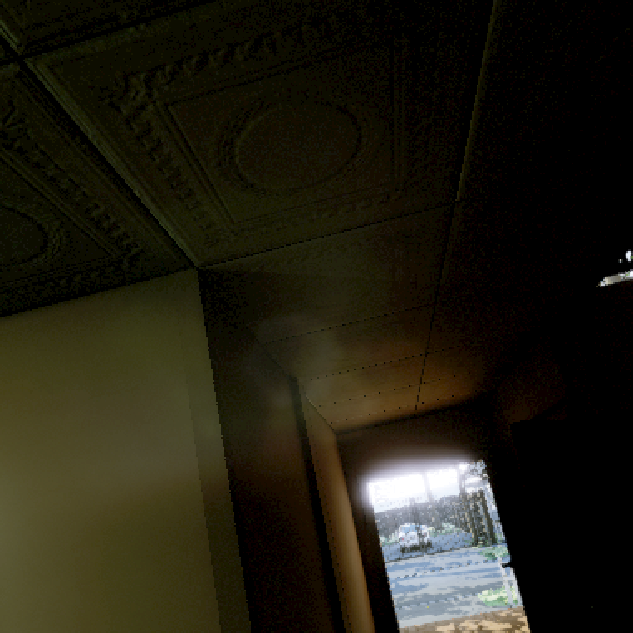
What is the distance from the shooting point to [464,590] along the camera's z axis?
49.2ft

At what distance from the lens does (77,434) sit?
1.94 metres

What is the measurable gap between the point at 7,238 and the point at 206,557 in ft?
3.96

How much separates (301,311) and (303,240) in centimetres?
69

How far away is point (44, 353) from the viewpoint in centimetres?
208

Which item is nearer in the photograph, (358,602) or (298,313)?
(298,313)

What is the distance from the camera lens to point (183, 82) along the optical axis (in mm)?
1310

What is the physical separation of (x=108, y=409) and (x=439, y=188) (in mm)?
1438

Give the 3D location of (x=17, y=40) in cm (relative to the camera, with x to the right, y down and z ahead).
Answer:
(-59, -54, 114)

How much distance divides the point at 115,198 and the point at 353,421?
472 centimetres

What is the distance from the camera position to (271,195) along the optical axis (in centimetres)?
177

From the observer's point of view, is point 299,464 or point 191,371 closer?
point 191,371

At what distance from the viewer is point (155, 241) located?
1880mm

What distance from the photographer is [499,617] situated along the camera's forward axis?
7.06 m

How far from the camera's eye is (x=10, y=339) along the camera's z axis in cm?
212

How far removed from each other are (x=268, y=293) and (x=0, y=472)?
1283mm

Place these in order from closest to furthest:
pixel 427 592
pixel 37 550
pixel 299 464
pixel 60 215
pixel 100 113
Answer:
pixel 100 113, pixel 60 215, pixel 37 550, pixel 299 464, pixel 427 592

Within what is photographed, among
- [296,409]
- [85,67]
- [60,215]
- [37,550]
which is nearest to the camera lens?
[85,67]

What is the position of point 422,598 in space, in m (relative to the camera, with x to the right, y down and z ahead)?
(3.20, 8.48, 14.98)

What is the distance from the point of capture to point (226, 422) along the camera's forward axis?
1.96 meters

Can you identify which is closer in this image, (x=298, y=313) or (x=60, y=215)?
(x=60, y=215)

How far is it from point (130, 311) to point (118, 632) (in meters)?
1.15

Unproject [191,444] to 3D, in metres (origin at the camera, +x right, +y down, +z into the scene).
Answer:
(-0.45, 0.46, 1.86)
